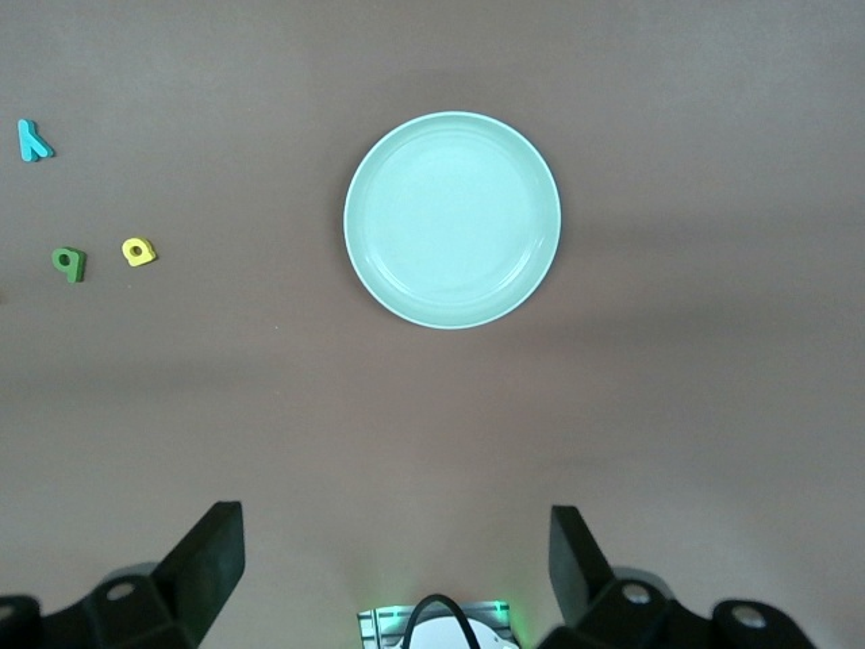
<question>Estimate how far the blue plate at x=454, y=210 sits to the left or right of the gripper tips. Reply in plain English.</question>
<answer>32 millimetres to the right to line up with the blue plate.</answer>
<question>How far is the blue plate in front of your fingers, counting only the direction they point? Reply in plain English.</question>
<answer>346 millimetres forward.</answer>
<question>Need the vertical delta between the gripper's pointing axis and the blue plate in tool coordinates. Reply in plain English.</question>
<answer>Roughly 130 millimetres up.</answer>
